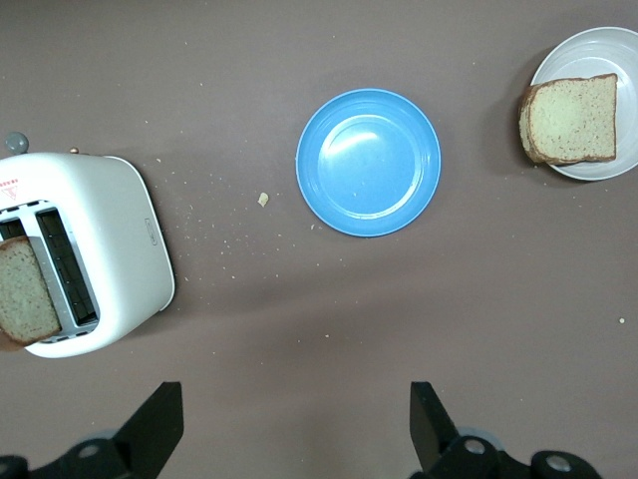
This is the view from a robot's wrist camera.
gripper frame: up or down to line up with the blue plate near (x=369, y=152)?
You'd move up.
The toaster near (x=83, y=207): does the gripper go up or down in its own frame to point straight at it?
It's up in the gripper's frame.
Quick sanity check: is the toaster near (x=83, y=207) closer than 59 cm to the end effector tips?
yes
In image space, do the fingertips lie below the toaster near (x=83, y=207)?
Yes.
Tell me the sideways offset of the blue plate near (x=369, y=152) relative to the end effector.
It's 3.0 in right.
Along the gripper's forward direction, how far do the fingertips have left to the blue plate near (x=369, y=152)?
The blue plate near (x=369, y=152) is 15.3 in ahead.
